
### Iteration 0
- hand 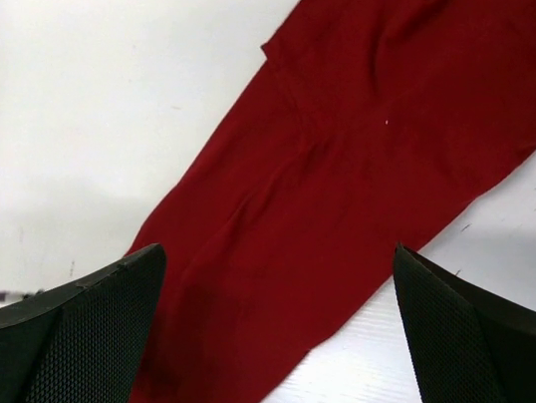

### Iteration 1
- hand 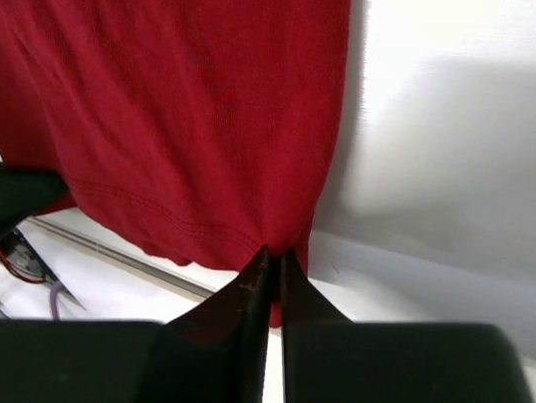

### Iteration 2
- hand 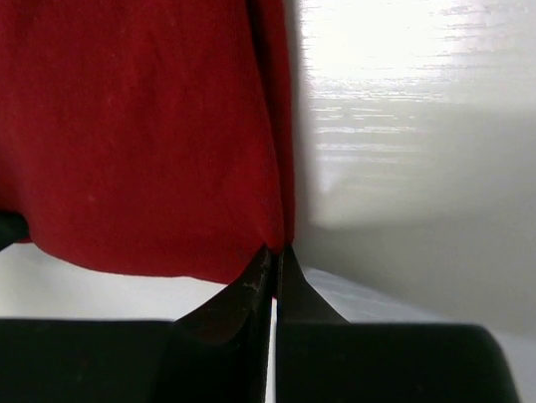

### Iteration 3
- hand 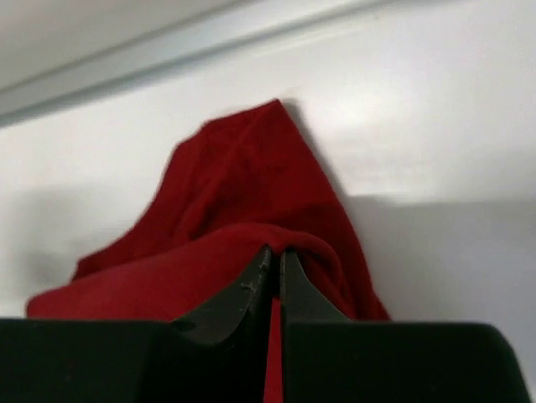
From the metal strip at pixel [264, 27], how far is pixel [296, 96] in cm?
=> 4.5cm
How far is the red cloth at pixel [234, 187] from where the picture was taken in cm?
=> 21.1cm
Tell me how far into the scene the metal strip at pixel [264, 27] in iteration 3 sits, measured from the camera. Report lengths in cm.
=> 21.5cm
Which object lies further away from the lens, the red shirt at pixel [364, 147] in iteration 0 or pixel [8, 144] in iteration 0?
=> pixel [8, 144] in iteration 0
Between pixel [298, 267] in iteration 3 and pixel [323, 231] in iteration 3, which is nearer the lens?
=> pixel [298, 267] in iteration 3
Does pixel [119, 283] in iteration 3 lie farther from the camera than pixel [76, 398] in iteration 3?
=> yes
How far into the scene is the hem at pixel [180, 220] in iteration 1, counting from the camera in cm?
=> 17.6cm
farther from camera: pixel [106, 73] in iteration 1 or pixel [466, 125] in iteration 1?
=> pixel [106, 73] in iteration 1
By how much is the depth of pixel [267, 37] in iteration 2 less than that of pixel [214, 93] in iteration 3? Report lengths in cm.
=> 11.1cm
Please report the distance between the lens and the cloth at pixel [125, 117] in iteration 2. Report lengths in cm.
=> 15.9cm
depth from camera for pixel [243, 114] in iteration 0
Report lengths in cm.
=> 35.9cm
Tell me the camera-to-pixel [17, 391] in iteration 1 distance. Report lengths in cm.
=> 3.2cm
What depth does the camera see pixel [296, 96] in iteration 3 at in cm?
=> 20.5cm
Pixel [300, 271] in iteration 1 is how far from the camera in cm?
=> 11.5cm
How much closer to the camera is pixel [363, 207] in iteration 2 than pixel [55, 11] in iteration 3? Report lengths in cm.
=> 14.7cm
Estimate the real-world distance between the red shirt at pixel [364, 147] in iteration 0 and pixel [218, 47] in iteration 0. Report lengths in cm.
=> 18.7cm
